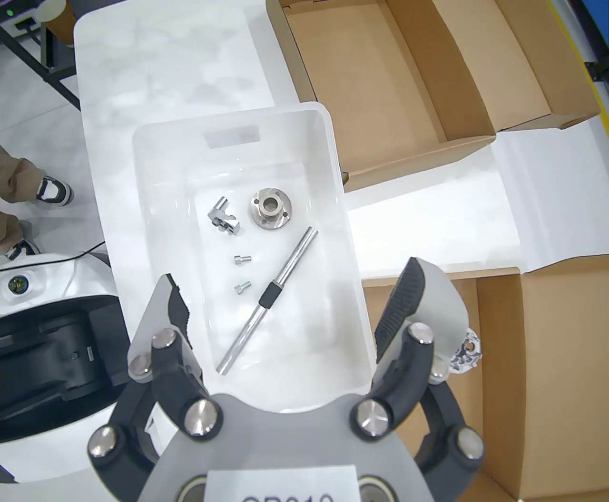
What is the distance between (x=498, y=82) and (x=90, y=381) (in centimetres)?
104.6

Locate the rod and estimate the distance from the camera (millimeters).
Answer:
[244, 336], 302 millimeters

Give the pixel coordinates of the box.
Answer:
(547, 332)

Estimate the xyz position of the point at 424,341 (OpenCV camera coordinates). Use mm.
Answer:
(40, 29, 71)

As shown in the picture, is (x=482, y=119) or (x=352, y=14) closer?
(x=482, y=119)

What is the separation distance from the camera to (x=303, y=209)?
1.064 feet

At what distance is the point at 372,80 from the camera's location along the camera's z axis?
1.137 ft

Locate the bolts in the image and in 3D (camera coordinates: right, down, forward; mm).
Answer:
(242, 259), at (-74, 16, 309)

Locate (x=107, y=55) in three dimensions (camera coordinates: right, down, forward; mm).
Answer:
(-284, -291, 312)

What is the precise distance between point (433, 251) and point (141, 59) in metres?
0.523

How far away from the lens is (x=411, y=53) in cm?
34.6

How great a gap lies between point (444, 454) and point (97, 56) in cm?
54.8

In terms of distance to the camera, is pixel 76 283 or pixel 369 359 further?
pixel 76 283

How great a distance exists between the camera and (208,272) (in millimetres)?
305

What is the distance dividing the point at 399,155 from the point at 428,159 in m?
0.058

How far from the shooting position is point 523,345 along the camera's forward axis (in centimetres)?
26.0

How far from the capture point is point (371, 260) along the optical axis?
1.069 feet

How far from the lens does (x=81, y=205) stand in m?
0.926

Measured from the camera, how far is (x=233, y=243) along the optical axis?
0.312 meters
